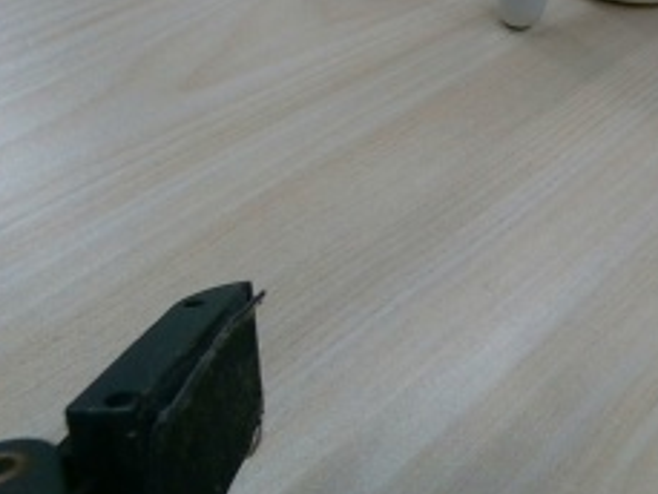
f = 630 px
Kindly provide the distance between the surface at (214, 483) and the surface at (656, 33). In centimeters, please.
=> 22 cm.
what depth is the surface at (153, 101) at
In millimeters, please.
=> 203 mm.
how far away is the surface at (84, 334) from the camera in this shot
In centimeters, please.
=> 15 cm.
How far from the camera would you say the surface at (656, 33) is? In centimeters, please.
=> 22 cm.
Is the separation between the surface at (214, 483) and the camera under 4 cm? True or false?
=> False.
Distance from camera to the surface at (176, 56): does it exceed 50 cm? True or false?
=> False.
